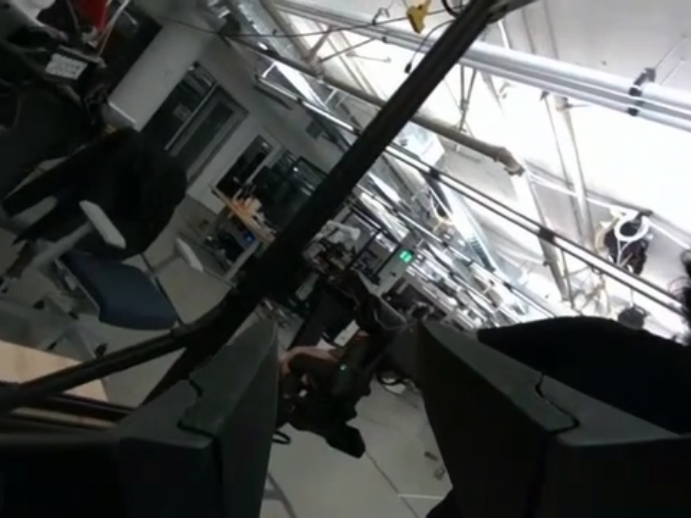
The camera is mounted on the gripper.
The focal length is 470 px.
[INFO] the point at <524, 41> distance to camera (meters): 3.53
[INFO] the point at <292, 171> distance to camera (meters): 5.38
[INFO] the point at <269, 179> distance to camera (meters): 5.34
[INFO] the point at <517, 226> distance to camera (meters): 5.24
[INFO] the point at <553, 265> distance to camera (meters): 5.39
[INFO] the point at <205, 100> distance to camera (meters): 5.26
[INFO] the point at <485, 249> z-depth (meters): 5.57
